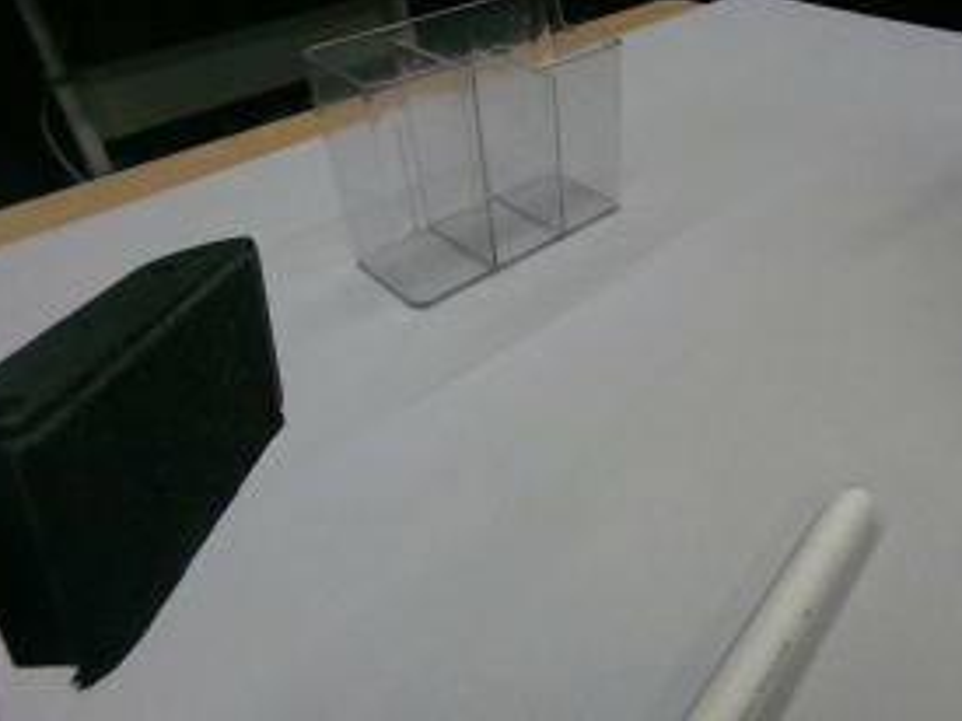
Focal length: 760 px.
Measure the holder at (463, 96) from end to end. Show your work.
Actual span: about 13.3 cm
Edges: (336, 184), (616, 109)
Span in the image = sqrt((616 - 336)^2 + (184 - 109)^2) = 290 px
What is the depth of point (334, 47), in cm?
31.3
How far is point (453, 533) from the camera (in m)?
0.237
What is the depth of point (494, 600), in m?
0.217
